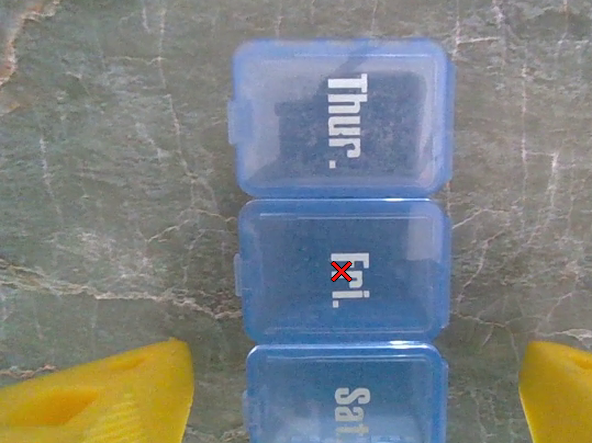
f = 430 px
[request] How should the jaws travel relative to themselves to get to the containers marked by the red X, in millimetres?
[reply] left: 3, up: 22, forward: 3
